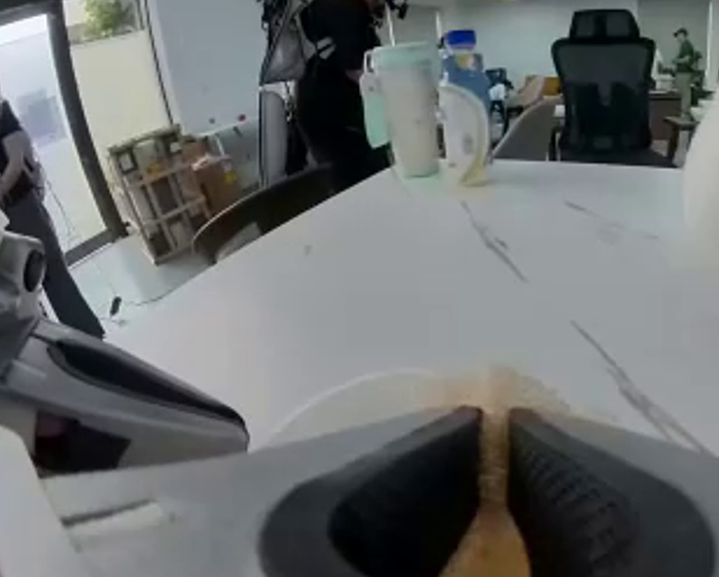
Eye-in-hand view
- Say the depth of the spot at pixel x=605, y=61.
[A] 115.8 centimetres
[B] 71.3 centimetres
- [A]
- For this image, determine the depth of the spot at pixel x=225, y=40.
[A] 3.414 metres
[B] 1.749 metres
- [A]
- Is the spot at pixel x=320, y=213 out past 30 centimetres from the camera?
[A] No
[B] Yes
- [B]
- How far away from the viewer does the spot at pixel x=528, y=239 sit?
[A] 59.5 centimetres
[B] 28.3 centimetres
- [B]
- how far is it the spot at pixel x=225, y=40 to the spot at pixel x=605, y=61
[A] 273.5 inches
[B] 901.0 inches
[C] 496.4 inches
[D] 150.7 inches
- [D]
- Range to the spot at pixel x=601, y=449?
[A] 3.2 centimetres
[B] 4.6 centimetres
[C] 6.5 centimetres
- [C]
